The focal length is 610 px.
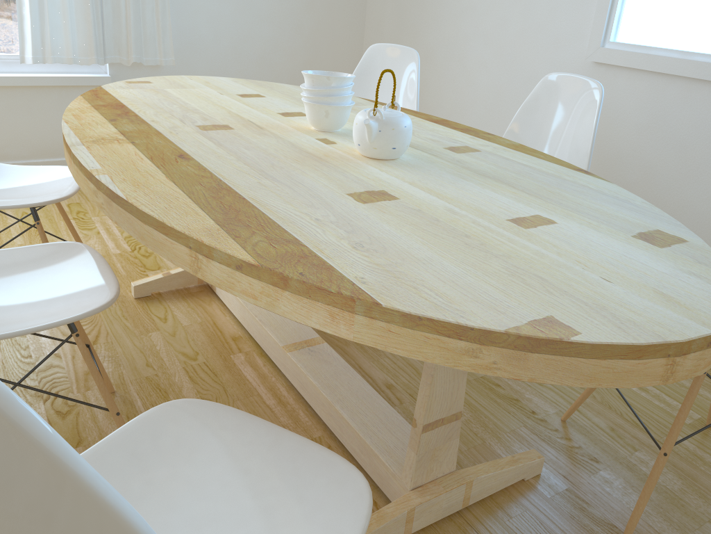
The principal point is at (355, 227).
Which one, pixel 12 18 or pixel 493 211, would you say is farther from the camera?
pixel 12 18

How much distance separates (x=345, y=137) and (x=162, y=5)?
88.5 inches

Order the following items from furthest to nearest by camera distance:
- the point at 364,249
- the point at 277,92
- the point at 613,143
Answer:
the point at 613,143, the point at 277,92, the point at 364,249

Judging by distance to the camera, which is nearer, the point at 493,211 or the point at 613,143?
the point at 493,211

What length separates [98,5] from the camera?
127 inches

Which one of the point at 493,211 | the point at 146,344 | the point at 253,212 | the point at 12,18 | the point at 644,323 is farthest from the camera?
the point at 12,18

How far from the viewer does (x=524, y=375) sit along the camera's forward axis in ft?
2.55

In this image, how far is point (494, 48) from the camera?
3.28 metres

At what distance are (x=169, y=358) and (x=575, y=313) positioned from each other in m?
1.41

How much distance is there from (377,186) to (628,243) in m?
0.49

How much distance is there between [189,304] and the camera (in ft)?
7.30

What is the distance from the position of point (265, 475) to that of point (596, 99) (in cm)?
167

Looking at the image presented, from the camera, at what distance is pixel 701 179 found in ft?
8.03

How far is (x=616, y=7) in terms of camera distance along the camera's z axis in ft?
8.62

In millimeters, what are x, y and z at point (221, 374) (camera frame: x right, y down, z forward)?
(-403, 439, 1845)

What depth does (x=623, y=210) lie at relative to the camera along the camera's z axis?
1.28 meters

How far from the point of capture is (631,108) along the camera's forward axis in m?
2.66

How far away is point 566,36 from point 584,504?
215 centimetres

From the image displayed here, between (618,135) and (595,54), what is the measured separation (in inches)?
14.7

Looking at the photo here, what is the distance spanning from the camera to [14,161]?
3369 mm

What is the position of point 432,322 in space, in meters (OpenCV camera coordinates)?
(0.10, 0.12, 0.78)

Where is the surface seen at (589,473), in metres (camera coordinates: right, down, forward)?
(0.60, 0.63, 1.58)

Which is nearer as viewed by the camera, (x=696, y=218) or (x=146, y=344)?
(x=146, y=344)
